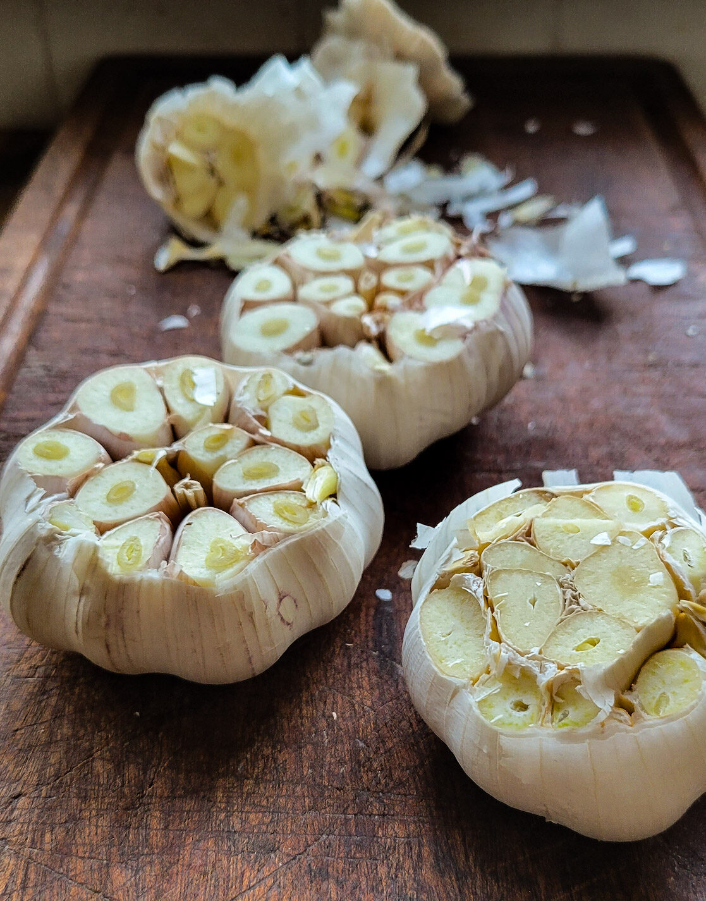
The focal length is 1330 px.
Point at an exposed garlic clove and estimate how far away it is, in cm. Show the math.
Location: (124, 495)
Edge pixels: (76, 499), (170, 490)
Size in the image = √((170 - 76)² + (499 - 490)²) = 94 px
Physical size ≈ 1.5 cm
Distance = focal length · physical size / size in the image = 1330 · 1.5 / 94 = 21.2 cm
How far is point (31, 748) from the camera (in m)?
0.20
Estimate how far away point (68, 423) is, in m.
0.22
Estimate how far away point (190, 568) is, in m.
0.20
